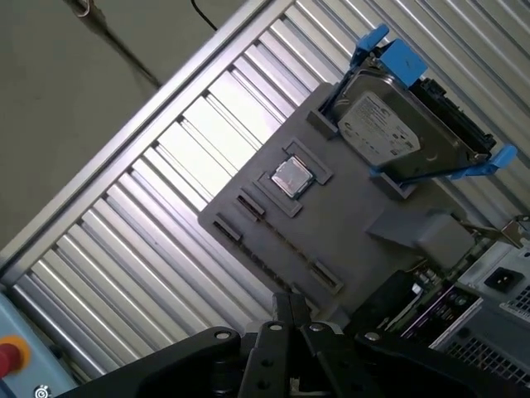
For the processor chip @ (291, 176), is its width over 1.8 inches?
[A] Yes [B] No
B
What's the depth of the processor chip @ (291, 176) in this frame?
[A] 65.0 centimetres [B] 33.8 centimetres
B
